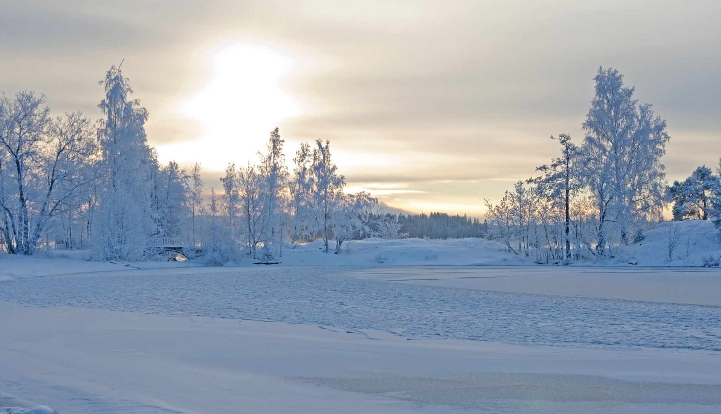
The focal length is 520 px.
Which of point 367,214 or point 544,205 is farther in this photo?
point 367,214

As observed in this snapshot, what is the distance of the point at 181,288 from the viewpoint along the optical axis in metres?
17.8

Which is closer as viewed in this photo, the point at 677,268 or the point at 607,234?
the point at 677,268

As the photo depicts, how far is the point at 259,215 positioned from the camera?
40.9 metres

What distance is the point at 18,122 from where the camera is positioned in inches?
1304

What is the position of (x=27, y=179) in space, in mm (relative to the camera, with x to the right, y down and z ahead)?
(-21644, -1795, 33543)

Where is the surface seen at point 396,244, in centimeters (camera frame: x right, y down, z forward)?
(343, 355, 4924)

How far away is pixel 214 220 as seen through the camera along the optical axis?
40887mm

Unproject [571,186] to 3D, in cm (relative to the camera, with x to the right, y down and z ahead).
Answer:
(1479, -143, 3604)

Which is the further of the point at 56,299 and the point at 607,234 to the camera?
the point at 607,234

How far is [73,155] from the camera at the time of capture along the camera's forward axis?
35.1m

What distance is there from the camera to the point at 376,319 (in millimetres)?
10378

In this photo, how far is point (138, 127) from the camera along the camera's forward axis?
123 ft

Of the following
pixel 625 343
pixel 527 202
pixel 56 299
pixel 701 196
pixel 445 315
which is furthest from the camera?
pixel 701 196

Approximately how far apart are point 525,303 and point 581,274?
42.4ft

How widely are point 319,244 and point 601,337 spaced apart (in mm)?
38428

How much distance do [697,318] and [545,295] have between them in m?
5.11

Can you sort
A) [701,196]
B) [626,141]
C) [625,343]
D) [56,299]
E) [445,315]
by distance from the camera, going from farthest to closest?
[701,196], [626,141], [56,299], [445,315], [625,343]

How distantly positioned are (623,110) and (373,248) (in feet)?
72.2

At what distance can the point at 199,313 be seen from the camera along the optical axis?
11.2 meters

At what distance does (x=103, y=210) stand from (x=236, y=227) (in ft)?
32.0

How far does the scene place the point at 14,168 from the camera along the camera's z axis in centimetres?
3329

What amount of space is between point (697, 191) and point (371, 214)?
3421 cm
